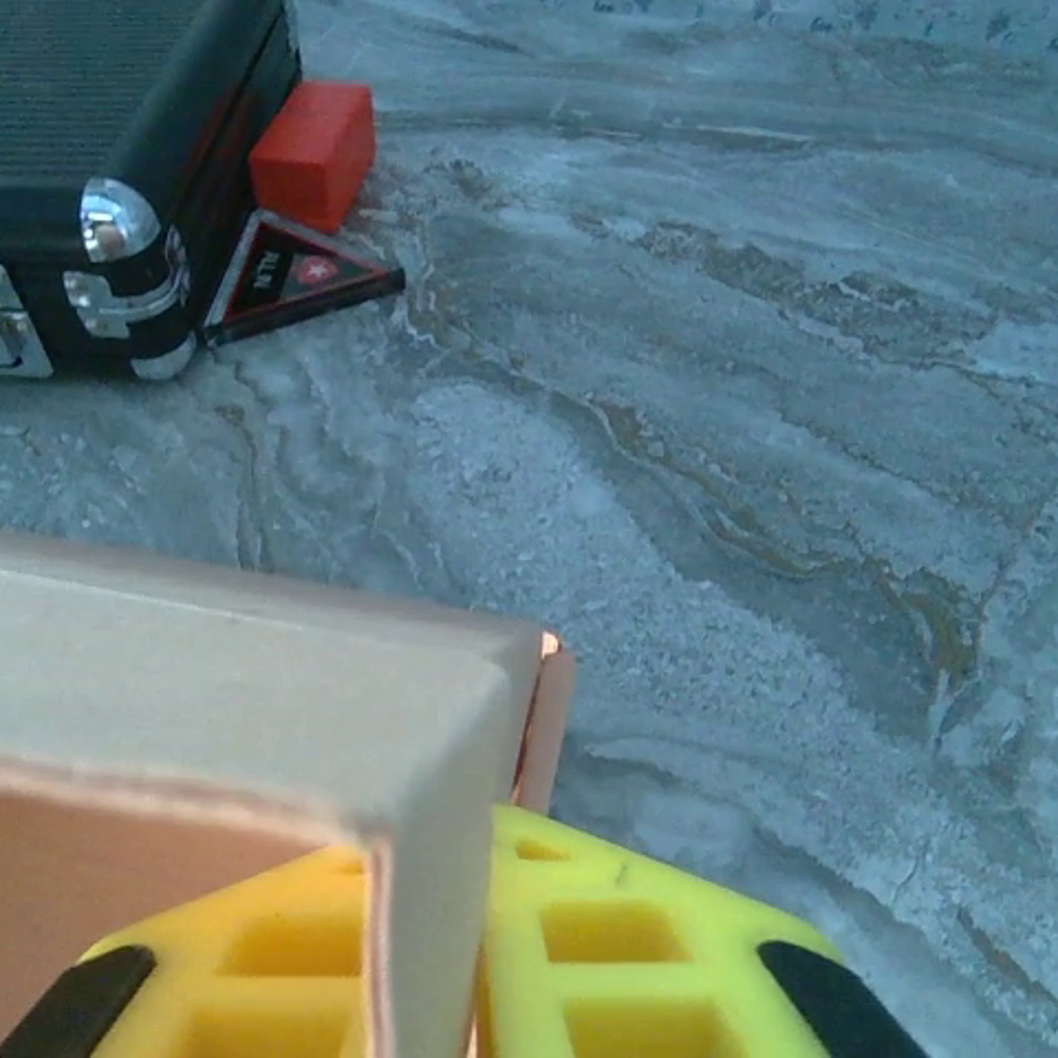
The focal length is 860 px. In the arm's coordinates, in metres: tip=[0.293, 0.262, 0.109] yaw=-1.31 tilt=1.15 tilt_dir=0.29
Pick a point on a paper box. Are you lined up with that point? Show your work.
Paper box: pixel (18, 743)
Going straight down, the gripper lands at: (482, 1025)
Offset right in the image ≈ -0.027 m
Offset up in the image ≈ -0.007 m (measured parallel to the ground, though from here the point appears above the landing spot)
Image right, in the arm's axes = (cos(yaw), sin(yaw)) = (cos(-1.31), sin(-1.31)) = (0.258, -0.966)
Image up, in the arm's axes = (-sin(yaw), cos(yaw)) = (0.966, 0.258)
Move = offset right · image right + offset up · image up = -0.027 · (0.258, -0.966) + (-0.007) · (0.966, 0.258) = (-0.014, 0.024) m
Target = tip + move = (0.293, 0.262) + (-0.014, 0.024) = (0.279, 0.286) m
Length of the move = √((-0.014)² + 0.024²) = 0.028 m
Lined up (within 0.02 m)? 0.028 ≥ 0.02, so no
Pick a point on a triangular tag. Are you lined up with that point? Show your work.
Triangular tag: pixel (294, 274)
Going straight down, the gripper lands at: (482, 1025)
Offset right in the image ≈ -0.056 m
Offset up in the image ≈ 0.227 m
Image right, in the arm's axes = (cos(yaw), sin(yaw)) = (cos(-1.31), sin(-1.31)) = (0.258, -0.966)
Image up, in the arm's axes = (-sin(yaw), cos(yaw)) = (0.966, 0.258)
Move = offset right · image right + offset up · image up = -0.056 · (0.258, -0.966) + 0.227 · (0.966, 0.258) = (0.205, 0.113) m
Target = tip + move = (0.293, 0.262) + (0.205, 0.113) = (0.498, 0.375) m
Length of the move = √(0.205² + 0.113²) = 0.234 m
Lined up (within 0.02 m)? 0.234 ≥ 0.02, so no
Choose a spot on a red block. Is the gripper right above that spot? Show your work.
Red block: pixel (314, 155)
Going straight down, the gripper lands at: (482, 1025)
Offset right in the image ≈ -0.050 m
Offset up in the image ≈ 0.266 m
Image right, in the arm's axes = (cos(yaw), sin(yaw)) = (cos(-1.31), sin(-1.31)) = (0.258, -0.966)
Image up, in the arm's axes = (-sin(yaw), cos(yaw)) = (0.966, 0.258)
Move = offset right · image right + offset up · image up = -0.050 · (0.258, -0.966) + 0.266 · (0.966, 0.258) = (0.244, 0.117) m
Target = tip + move = (0.293, 0.262) + (0.244, 0.117) = (0.537, 0.379) m
Length of the move = √(0.244² + 0.117²) = 0.271 m
Lined up (within 0.02 m)? 0.271 ≥ 0.02, so no
